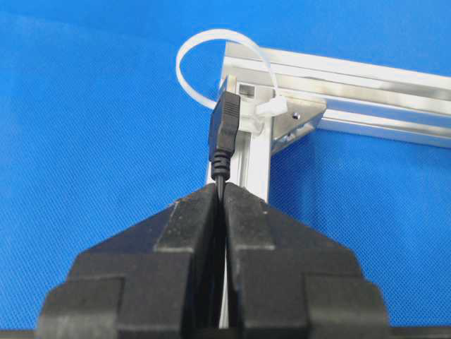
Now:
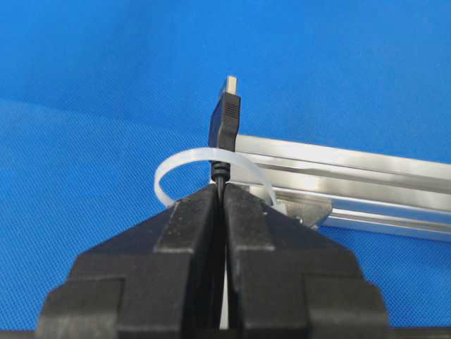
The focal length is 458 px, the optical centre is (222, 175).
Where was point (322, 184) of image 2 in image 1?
[317, 87]
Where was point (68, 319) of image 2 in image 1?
on the gripper
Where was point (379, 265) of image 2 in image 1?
[367, 163]
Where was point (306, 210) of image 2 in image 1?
[303, 107]
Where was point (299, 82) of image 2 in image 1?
[299, 11]
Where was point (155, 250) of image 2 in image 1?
on the gripper
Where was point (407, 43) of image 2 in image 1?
out of view
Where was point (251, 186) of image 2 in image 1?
[254, 86]
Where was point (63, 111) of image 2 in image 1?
[85, 31]
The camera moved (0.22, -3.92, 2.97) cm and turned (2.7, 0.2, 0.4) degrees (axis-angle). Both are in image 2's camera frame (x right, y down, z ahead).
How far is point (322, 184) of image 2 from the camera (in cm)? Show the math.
Match in image 1: (317, 87)
Lens distortion: small
With the camera's turn undone = (317, 87) rotated by (-2.7, -0.2, -0.4) degrees = (314, 109)
Disparity in y = 109 - 184 = -75 px
Pixels from centre = 109 - 175 = -66 px
Depth = (focal length × move down - pixels from centre × move ahead) / disparity = (458 × (-3.92) - (-66) × 2.97) / (-75) = (-1795.36 - (-196.02)) / (-75) = -1599.34 / (-75) = 21.3 cm
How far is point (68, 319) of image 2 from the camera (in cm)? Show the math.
Match in image 1: it moves with the camera, so can't triangulate
Depth ≈ 7.7 cm
